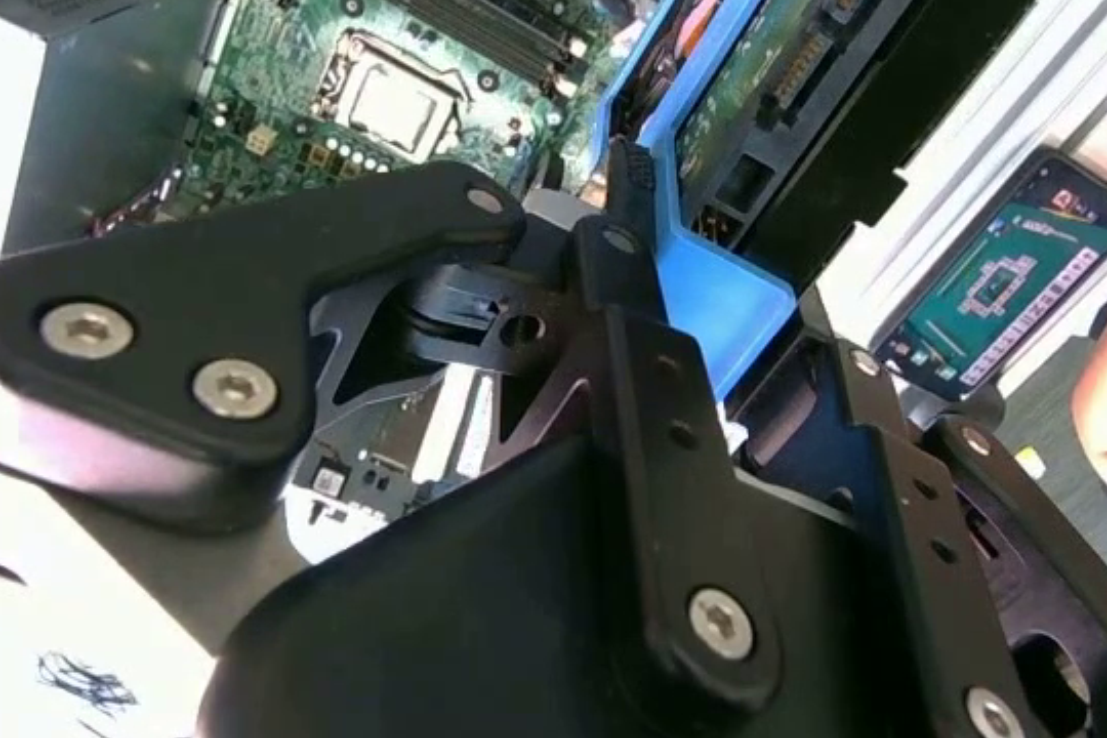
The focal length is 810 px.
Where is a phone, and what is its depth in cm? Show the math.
Position in the image: (1048, 230)
Opposite edges: (913, 381), (1095, 179)
Apparent size = sqrt((1095 - 913)^2 + (381 - 179)^2) = 272 px
Actual size: about 16.1 cm
Distance = focal length * actual size / apparent size = 810 * 16.1 / 272 = 47.9 cm
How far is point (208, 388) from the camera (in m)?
0.065
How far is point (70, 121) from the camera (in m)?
0.315
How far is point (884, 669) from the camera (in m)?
0.074
